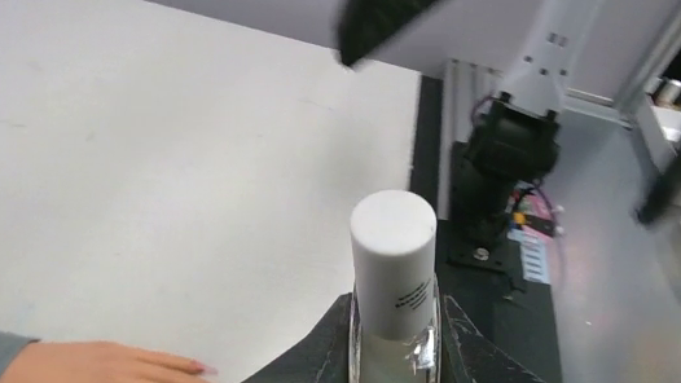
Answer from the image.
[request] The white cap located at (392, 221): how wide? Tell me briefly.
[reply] roughly 14 mm
